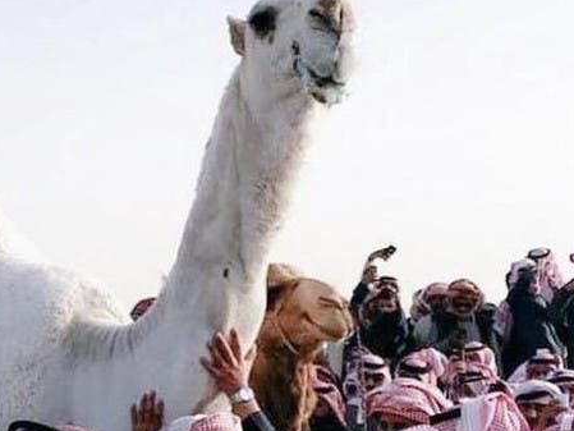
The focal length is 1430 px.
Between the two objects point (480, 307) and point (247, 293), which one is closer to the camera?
point (247, 293)

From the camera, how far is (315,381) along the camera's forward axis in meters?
6.44

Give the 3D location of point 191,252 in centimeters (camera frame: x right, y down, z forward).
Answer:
(-35, 13, 514)

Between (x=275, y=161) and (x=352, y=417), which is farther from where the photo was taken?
(x=352, y=417)

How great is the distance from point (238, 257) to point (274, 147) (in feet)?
1.40

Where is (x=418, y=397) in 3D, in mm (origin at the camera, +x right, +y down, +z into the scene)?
(537, 741, 5858)

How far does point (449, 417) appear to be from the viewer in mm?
5247

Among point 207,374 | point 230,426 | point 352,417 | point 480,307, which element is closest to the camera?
point 230,426

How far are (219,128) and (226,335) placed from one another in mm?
761

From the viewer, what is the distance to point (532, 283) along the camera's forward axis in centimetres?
1063

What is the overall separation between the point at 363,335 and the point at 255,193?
17.1 feet

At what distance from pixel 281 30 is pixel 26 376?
1549 mm

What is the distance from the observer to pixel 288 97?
15.7 feet

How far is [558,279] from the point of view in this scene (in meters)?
12.0

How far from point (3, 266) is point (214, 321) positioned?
1101mm

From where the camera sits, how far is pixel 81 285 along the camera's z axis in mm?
5601

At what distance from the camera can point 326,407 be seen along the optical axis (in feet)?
21.0

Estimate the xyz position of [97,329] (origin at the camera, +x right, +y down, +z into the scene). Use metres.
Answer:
(-0.71, 0.43, 5.32)

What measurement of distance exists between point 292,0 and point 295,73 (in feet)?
0.81

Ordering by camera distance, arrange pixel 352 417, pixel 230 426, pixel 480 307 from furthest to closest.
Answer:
pixel 480 307 → pixel 352 417 → pixel 230 426

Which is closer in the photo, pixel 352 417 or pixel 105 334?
pixel 105 334

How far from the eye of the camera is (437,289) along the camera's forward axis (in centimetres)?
1076

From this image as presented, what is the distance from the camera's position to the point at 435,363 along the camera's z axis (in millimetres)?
9081
